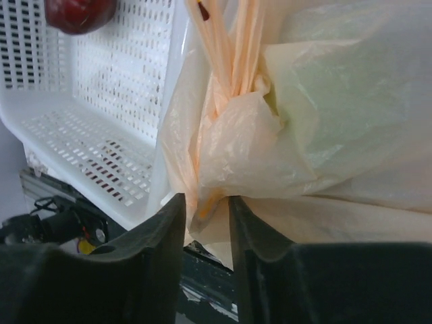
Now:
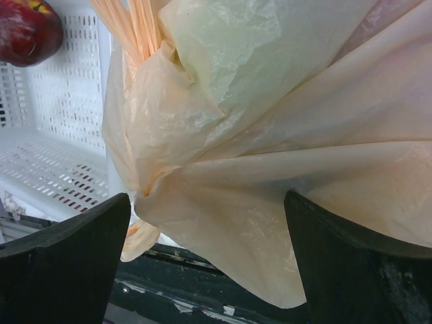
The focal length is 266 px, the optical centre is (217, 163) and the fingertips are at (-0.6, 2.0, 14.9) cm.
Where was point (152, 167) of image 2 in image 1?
[216, 196]
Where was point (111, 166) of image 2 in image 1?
[161, 168]
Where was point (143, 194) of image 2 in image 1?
[199, 213]
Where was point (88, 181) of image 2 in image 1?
[115, 160]
